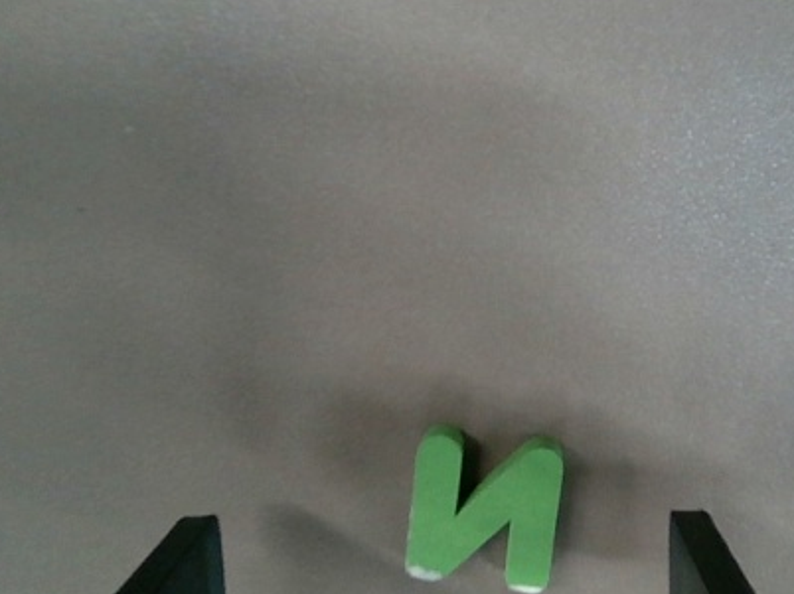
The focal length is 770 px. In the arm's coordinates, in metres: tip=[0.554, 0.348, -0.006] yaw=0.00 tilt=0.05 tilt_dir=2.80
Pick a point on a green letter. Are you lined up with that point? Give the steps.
Green letter: at (520, 494)
Where the gripper would land: (446, 527)
Gap right in the picture: about 0.016 m
Gap up in the picture: about 0.013 m
Picture right, in the arm's axes = (cos(yaw), sin(yaw)) = (cos(0.00), sin(0.00)) = (1.000, 0.000)
Picture up, in the arm's axes = (-sin(yaw), cos(yaw)) = (0.000, 1.000)
Move = gap right * picture right + gap up * picture up = 0.016 * (1.000, 0.000) + 0.013 * (0.000, 1.000) = (0.016, 0.013) m
New position = tip + move = (0.554, 0.348) + (0.016, 0.013) = (0.570, 0.361) m
Length of the move = sqrt(0.016^2 + 0.013^2) = 0.021 m
Lined up (within 0.02 m)? 0.021 >= 0.02, so no
